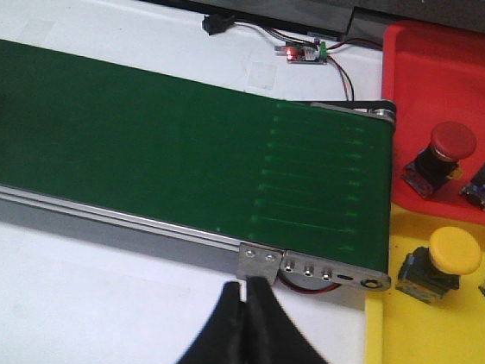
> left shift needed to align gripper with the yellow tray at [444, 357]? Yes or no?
no
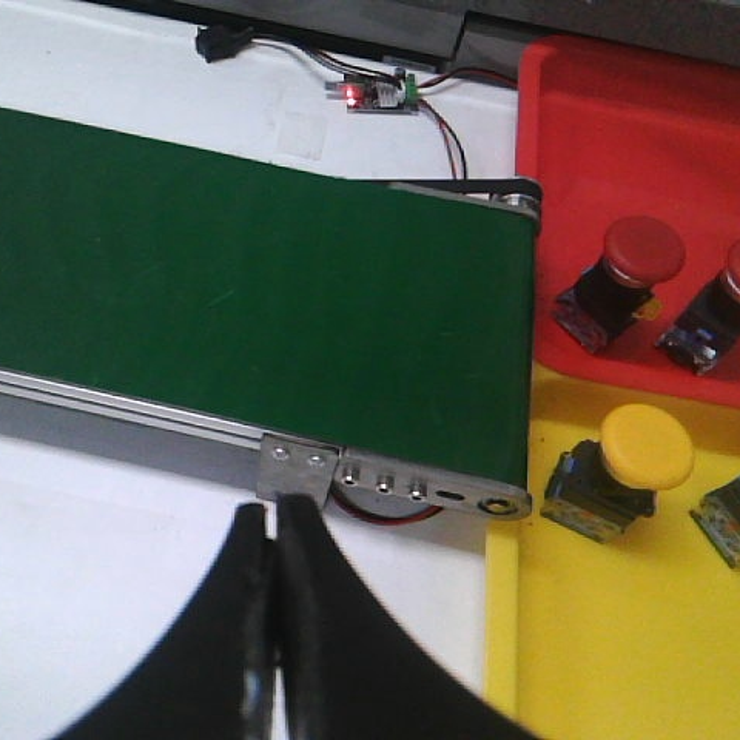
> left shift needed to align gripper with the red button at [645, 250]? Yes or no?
no
